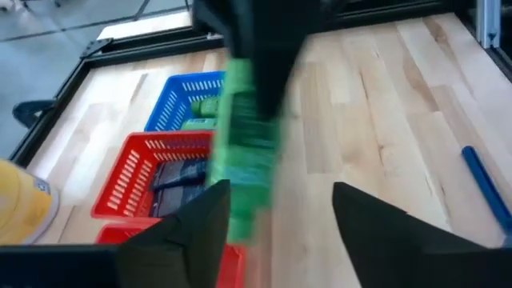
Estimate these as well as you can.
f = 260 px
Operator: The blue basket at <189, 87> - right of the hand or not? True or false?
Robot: False
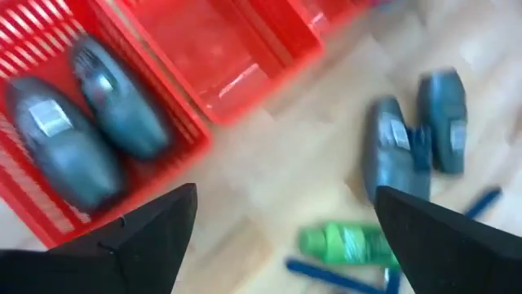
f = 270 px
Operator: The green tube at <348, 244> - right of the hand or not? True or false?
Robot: True
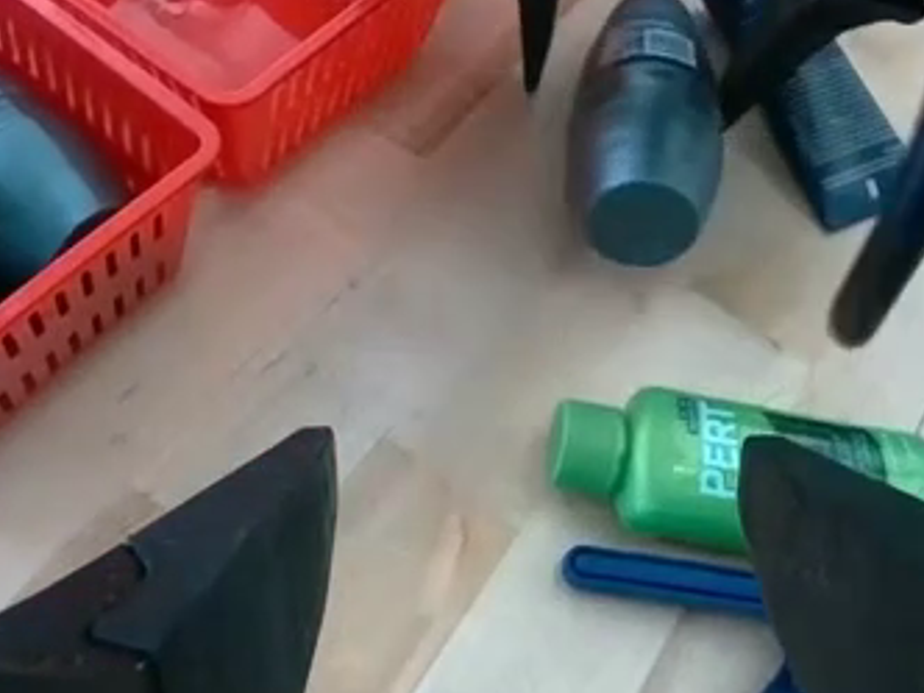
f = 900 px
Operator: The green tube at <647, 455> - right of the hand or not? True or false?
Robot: True
